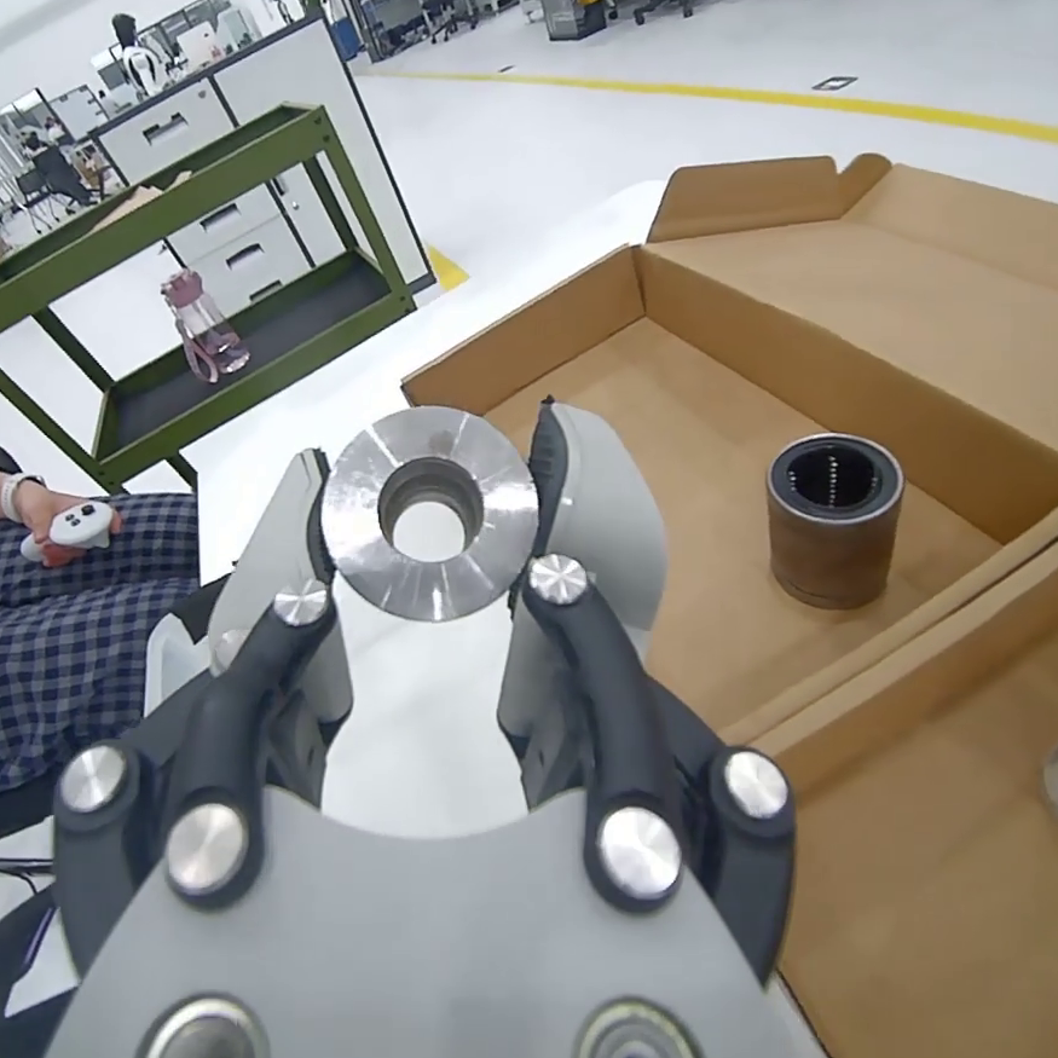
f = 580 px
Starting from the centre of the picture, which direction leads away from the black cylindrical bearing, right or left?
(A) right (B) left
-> B
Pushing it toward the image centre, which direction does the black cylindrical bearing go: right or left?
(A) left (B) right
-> A
